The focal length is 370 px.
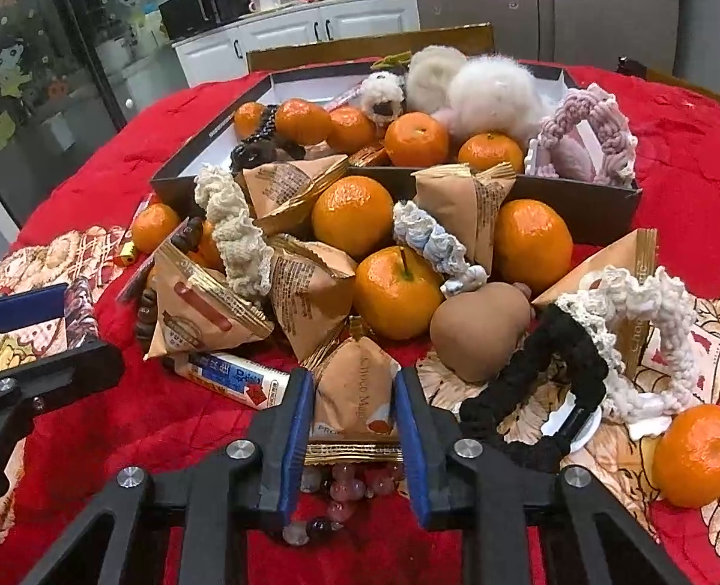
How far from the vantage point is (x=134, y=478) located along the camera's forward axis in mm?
63

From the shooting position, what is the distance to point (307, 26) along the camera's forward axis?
4.445ft

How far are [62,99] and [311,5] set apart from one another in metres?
1.218

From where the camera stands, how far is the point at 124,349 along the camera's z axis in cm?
18.1

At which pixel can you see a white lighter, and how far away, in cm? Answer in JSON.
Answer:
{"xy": [233, 379], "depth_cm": 14.8}

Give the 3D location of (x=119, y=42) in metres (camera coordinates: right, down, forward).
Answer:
(-1.249, -1.301, 1.290)

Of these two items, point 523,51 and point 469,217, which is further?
point 523,51

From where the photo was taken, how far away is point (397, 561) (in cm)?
10.1

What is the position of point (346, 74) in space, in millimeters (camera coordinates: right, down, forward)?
(-13, -223, 332)

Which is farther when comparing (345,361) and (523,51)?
(523,51)

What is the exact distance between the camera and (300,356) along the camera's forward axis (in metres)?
0.154

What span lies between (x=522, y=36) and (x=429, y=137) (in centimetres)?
107.7

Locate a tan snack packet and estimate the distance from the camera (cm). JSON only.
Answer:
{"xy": [353, 406], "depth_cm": 11.3}

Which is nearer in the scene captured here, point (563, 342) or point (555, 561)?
point (555, 561)

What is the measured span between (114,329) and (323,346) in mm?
141

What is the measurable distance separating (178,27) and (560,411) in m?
2.181

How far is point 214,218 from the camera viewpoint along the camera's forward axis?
0.141 meters

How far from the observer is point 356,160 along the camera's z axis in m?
0.233

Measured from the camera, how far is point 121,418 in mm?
151
